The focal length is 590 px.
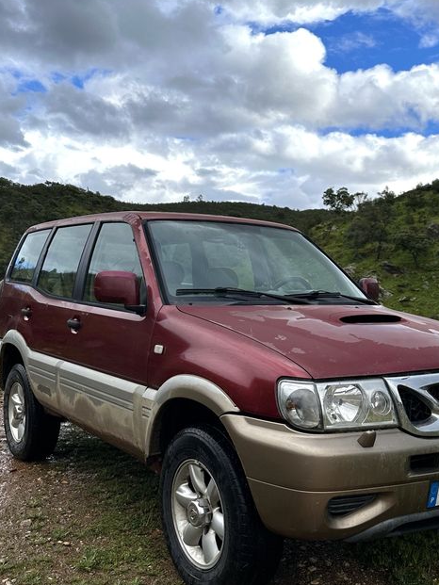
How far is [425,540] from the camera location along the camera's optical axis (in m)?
3.35

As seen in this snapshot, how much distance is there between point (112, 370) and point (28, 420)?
1.65 metres

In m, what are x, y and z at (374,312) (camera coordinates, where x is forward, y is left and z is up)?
(3.32, -0.89, -0.11)

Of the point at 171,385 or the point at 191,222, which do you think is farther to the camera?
the point at 191,222

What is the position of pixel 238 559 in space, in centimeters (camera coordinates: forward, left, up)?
(255, -9, -116)

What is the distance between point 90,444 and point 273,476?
11.8 ft

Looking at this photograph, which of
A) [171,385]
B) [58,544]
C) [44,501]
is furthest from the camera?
[44,501]

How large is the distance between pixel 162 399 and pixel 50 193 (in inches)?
2248

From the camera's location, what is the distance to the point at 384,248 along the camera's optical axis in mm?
54527

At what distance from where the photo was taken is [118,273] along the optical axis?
3.27m

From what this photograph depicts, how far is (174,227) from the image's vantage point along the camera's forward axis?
12.5 feet

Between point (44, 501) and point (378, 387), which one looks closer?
point (378, 387)

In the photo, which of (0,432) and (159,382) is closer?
(159,382)

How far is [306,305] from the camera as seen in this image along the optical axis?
343 cm

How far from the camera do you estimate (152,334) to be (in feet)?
10.5

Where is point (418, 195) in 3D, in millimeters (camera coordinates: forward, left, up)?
(68102, -23616, 11494)

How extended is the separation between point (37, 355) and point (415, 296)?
4304 cm

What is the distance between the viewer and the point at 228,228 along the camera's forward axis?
13.2 ft

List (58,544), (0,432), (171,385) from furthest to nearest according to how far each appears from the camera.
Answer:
(0,432)
(58,544)
(171,385)

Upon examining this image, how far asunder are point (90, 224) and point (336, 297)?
74.2 inches

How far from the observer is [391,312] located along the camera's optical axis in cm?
348

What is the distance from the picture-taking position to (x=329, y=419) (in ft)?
7.64

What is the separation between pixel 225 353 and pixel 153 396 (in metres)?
0.63
